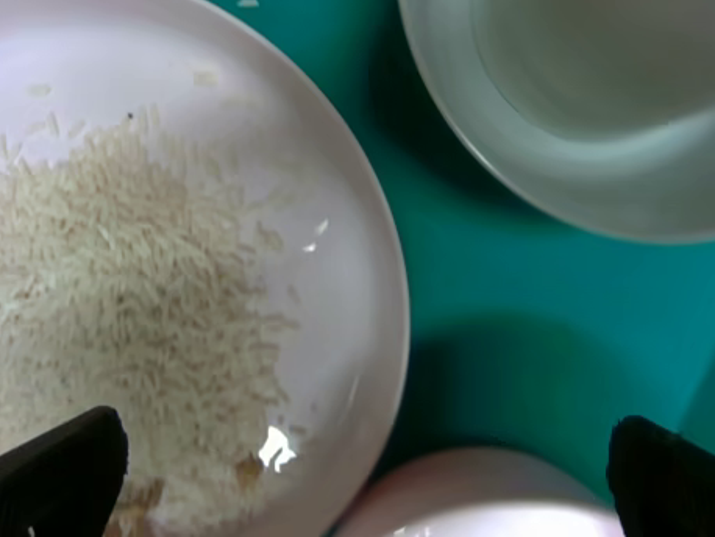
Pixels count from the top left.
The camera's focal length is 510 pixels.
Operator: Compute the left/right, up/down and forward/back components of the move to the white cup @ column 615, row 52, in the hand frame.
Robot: That's 72 mm to the right, 61 mm up and 86 mm forward.
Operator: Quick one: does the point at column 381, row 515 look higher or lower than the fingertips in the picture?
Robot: The point at column 381, row 515 is lower in the picture.
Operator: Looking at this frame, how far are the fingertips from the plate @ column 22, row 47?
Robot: It's 145 mm.
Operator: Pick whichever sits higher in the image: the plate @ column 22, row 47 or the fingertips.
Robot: In the image, the plate @ column 22, row 47 appears higher than the fingertips.
